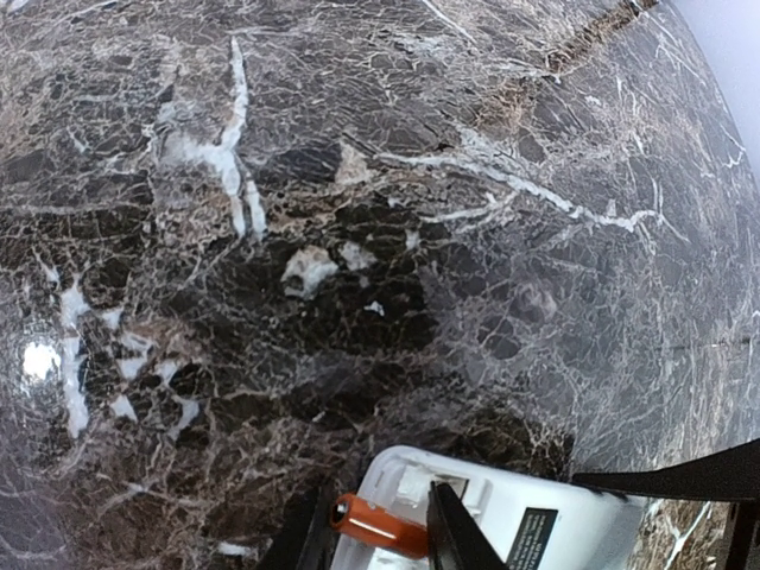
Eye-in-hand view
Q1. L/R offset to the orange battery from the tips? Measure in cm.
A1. left: 0.5

